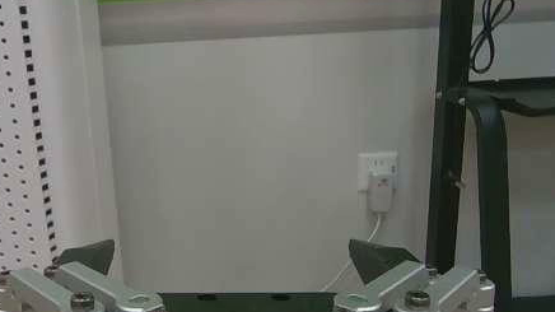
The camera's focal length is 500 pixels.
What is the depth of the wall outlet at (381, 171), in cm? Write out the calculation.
True span: about 8.0 cm
Opposite edges: (358, 171), (396, 171)
Apparent span = 396 - 358 = 38 px
Depth = focal length * true span / apparent span = 500 * 8.0 / 38 = 105.3 cm
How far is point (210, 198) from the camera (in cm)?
108.4
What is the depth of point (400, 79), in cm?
102.9
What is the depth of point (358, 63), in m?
1.017
